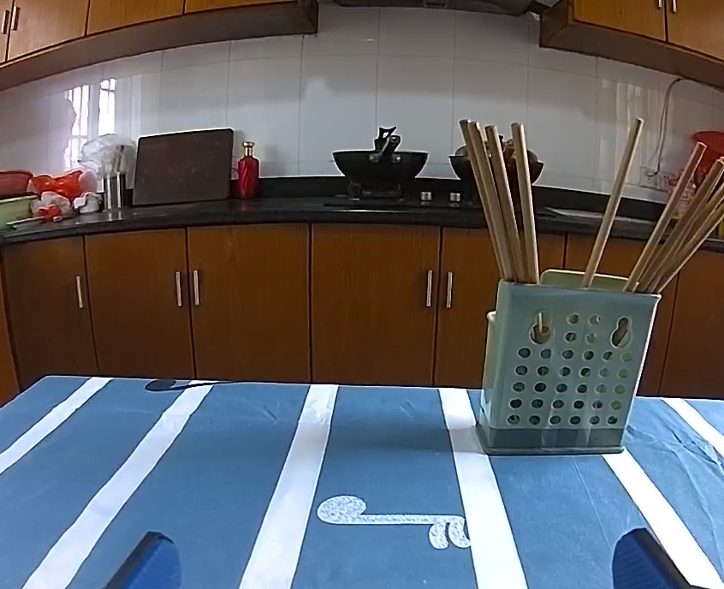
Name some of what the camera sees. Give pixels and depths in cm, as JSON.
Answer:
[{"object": "pale green perforated utensil holder", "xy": [560, 370], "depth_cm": 40.1}, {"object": "kitchen counter", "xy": [273, 207], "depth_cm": 169.1}, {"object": "table", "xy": [59, 520], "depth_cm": 30.3}]

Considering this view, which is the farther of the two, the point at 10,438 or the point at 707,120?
the point at 707,120

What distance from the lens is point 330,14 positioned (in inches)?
78.27

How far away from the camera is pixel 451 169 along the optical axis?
2081 mm

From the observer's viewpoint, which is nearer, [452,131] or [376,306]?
[376,306]

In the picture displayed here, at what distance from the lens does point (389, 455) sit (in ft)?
1.356

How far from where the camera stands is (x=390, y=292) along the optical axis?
1.600 metres

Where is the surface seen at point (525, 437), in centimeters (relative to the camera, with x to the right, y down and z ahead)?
(13.8, 11.8, 41.5)

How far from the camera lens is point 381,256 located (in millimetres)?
1579

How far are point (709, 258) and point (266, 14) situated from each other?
1782 mm

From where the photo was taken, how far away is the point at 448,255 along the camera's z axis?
1.572 m

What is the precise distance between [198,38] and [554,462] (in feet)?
7.041

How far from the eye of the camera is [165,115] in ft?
6.879

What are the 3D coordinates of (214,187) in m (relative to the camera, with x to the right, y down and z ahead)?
(-0.597, -0.447, 2.060)

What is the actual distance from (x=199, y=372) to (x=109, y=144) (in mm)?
1158

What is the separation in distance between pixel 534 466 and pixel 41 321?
6.003 ft

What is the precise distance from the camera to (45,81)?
2080mm

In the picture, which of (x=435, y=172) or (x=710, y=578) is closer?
(x=710, y=578)
